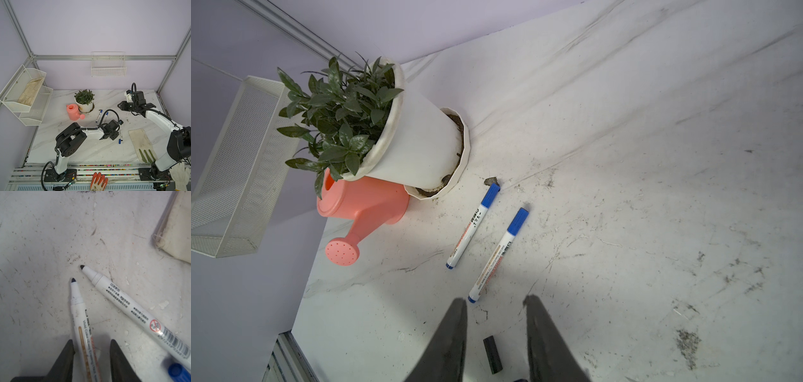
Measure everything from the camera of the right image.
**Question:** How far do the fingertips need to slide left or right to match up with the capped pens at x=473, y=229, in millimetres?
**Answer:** 31 mm to the left

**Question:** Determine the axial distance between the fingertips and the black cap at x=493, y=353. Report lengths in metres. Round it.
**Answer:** approximately 0.08 m

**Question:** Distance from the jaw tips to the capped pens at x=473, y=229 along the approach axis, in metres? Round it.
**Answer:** approximately 0.19 m

